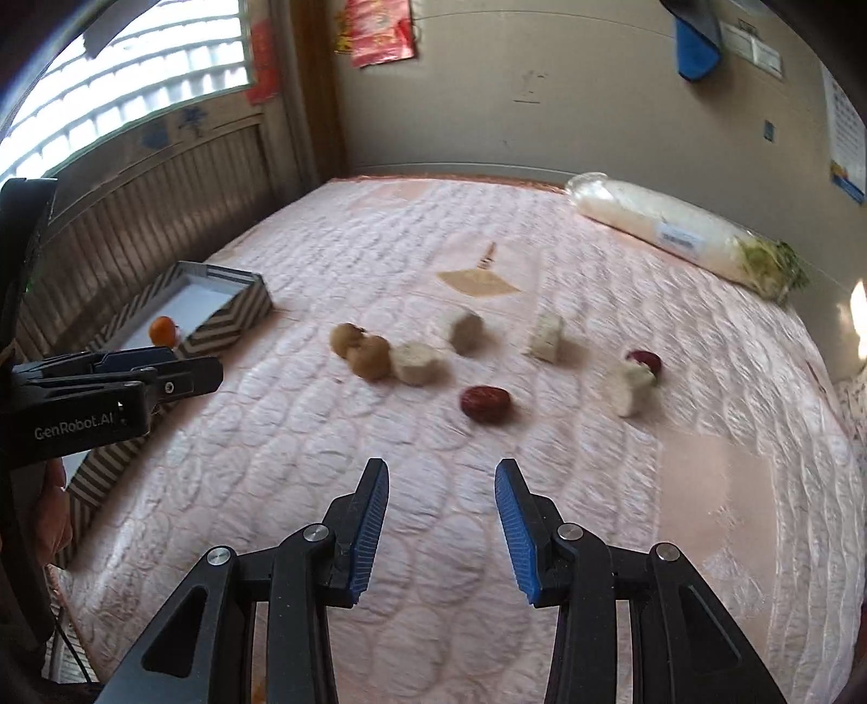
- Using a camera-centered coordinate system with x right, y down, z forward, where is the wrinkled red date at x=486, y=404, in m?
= (0.027, 0.010, 0.177)
